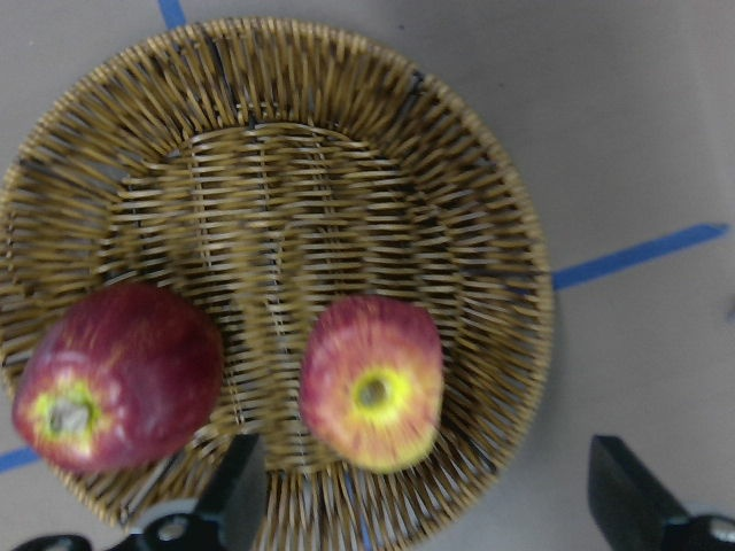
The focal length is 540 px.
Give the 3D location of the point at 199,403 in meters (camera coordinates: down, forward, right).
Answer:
(0.058, 0.242, -0.080)

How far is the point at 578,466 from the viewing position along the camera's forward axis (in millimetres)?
313

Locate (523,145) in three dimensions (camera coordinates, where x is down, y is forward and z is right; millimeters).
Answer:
(-67, 276, 75)

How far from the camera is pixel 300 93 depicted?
257 millimetres

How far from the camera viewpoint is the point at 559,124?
0.274 metres

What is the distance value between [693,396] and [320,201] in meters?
0.236

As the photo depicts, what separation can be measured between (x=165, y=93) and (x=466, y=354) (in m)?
0.196

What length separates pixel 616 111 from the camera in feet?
0.895

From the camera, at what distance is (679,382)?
0.993 feet

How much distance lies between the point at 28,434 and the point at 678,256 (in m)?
0.320

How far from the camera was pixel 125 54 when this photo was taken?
0.743 ft

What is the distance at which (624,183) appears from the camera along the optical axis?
0.280m

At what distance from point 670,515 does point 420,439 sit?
13.4cm

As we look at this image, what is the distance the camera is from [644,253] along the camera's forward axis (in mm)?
288

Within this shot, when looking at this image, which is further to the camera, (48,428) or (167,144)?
(167,144)

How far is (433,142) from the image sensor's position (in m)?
0.254

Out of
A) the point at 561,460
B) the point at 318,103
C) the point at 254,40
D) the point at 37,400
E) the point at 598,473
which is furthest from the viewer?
the point at 561,460

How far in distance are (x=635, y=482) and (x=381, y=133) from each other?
7.70 inches

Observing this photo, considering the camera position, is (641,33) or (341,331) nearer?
(341,331)

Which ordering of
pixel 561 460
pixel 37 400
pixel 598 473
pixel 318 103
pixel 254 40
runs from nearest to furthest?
pixel 598 473
pixel 37 400
pixel 254 40
pixel 318 103
pixel 561 460

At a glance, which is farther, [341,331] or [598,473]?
[341,331]

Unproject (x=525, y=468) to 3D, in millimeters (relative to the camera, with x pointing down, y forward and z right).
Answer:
(113, 313, 86)

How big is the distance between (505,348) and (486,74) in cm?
13.8
